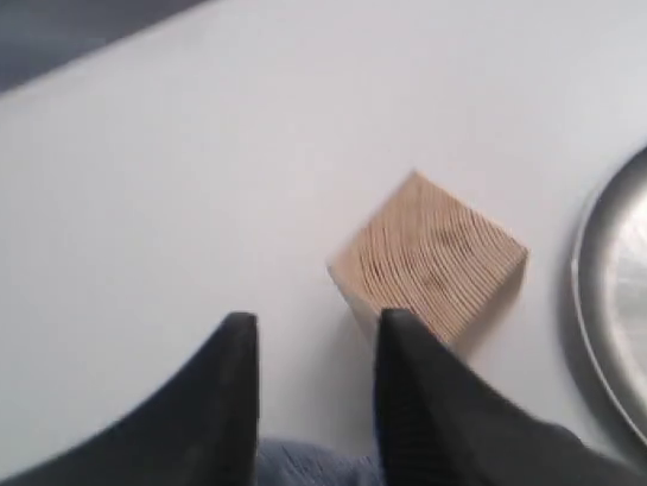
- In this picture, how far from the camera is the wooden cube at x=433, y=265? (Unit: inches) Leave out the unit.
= 12.7
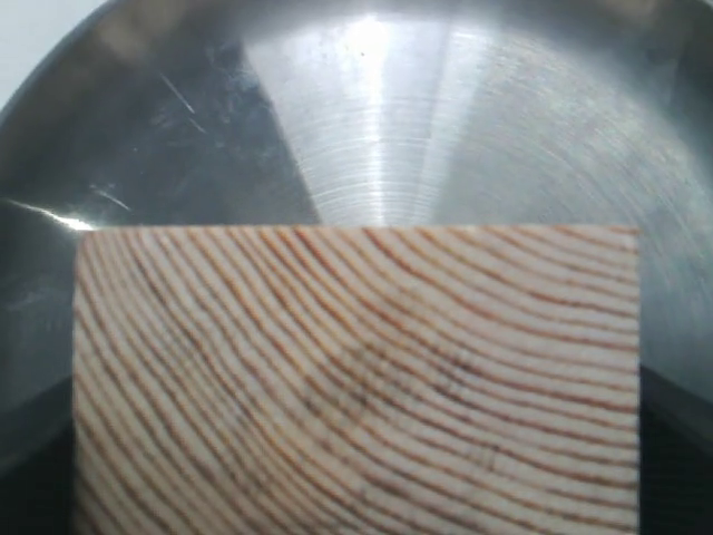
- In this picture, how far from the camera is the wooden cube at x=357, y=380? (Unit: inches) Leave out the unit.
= 2.6
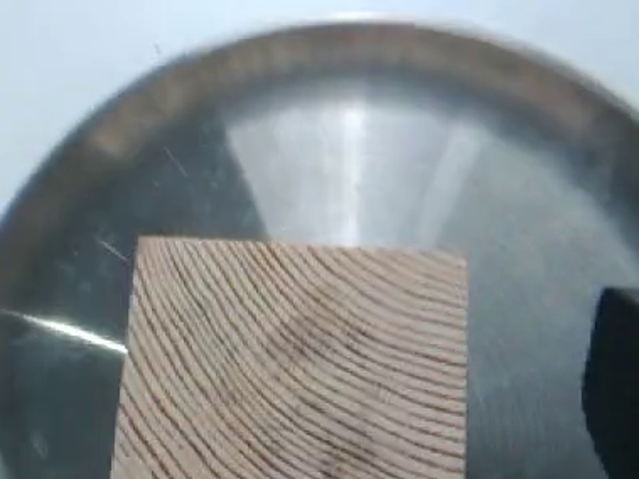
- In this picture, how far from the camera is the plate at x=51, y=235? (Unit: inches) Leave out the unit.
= 11.0
